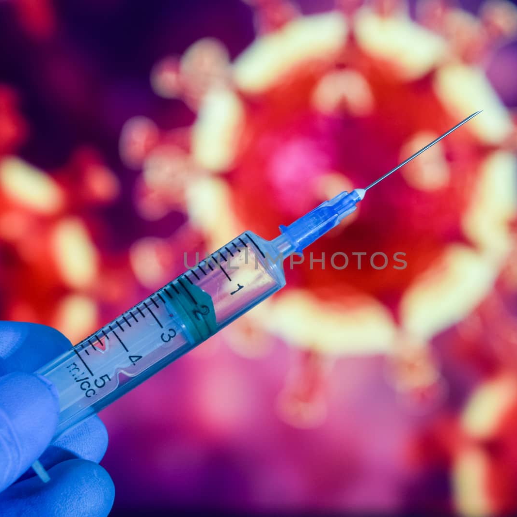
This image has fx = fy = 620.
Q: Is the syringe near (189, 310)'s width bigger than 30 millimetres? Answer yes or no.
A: no
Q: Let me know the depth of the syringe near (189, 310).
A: 12.6 centimetres
